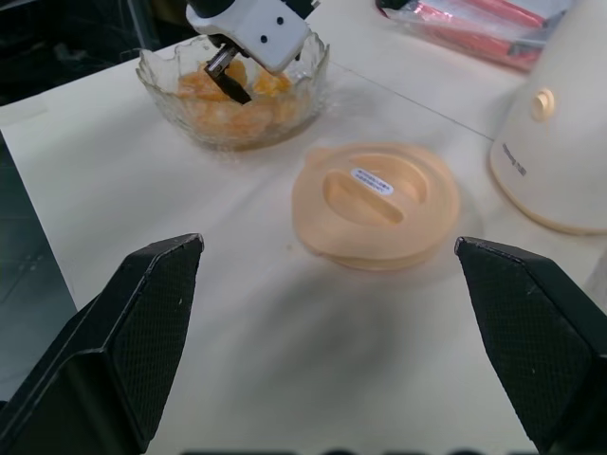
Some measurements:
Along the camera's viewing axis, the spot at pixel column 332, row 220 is 28 centimeters out.
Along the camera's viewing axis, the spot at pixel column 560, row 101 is 25 centimeters out.
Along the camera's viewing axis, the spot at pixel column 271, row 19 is 27 centimeters out.
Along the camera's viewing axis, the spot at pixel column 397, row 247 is 27 centimeters out.
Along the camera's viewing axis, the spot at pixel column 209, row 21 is 27 centimeters out.
